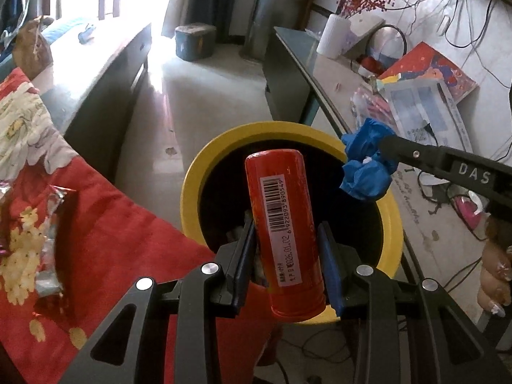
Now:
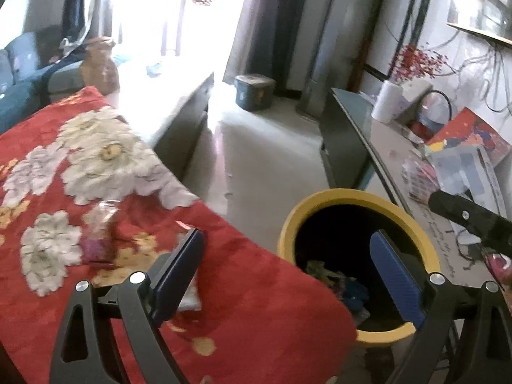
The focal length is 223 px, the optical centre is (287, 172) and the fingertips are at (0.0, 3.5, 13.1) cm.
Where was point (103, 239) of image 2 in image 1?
out of view
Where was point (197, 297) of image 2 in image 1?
[57, 279]
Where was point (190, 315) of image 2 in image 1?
[58, 301]
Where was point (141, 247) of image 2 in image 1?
[24, 224]
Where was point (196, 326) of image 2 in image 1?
[65, 315]
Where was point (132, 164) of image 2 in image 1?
[28, 133]
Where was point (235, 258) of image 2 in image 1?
[103, 222]
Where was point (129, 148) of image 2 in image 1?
[29, 118]
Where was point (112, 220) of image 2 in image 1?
[4, 200]
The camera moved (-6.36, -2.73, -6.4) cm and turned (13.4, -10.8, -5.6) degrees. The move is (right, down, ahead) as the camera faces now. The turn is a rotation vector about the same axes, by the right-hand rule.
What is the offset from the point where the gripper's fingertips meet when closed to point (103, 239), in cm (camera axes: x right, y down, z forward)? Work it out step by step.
Match in image 1: out of view, so can't triangulate
Depth by eye ≈ 14.3 cm
Right of the camera ≈ -16.7 cm
Down from the camera ≈ 6.1 cm
Offset = (right, down, depth) − fingertips = (-16.7, 6.1, 14.3) − (0.0, 3.5, 13.1) = (-16.7, 2.6, 1.2) cm
Between the fingers? no
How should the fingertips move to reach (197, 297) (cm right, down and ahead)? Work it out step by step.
Match in image 1: (57, 279)
Lens distortion: too large to triangulate
Depth by eye ≈ 13.9 cm
Right of the camera ≈ -6.8 cm
Down from the camera ≈ 9.5 cm
Offset = (right, down, depth) − fingertips = (-6.8, 9.5, 13.9) − (0.0, 3.5, 13.1) = (-6.8, 6.0, 0.8) cm
Between the fingers? no
